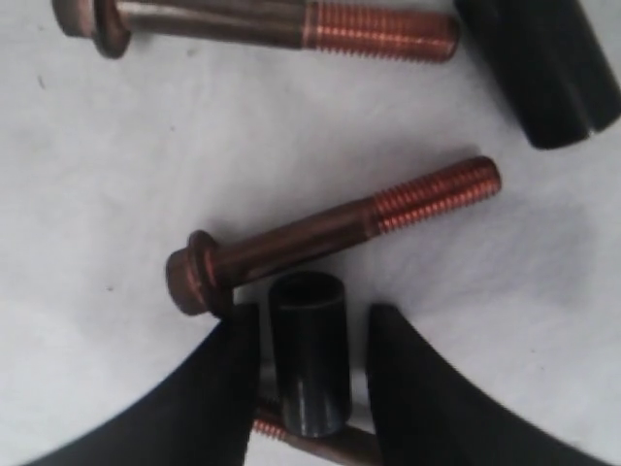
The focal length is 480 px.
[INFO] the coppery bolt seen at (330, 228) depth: 97 mm
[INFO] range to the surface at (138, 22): 86 mm
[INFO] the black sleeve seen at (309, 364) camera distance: 100 mm
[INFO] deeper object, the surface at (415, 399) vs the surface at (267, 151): the surface at (267, 151)
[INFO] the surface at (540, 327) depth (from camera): 112 mm
